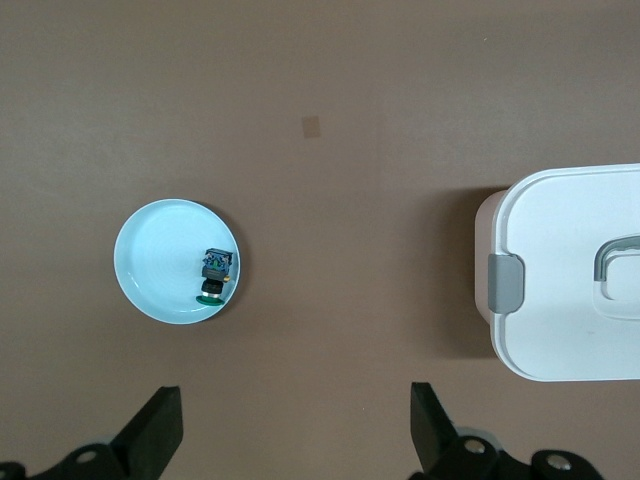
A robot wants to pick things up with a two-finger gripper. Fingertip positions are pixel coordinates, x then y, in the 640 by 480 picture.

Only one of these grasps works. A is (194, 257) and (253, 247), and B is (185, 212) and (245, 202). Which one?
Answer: A

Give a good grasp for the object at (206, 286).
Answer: [[196, 264], [250, 253]]

